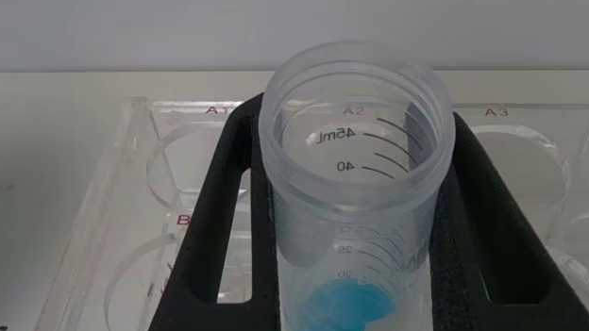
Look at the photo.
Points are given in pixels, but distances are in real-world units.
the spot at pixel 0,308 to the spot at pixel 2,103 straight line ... 0.107 meters
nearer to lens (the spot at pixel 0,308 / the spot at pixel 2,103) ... the spot at pixel 0,308
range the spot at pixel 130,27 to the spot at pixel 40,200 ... 0.086 meters
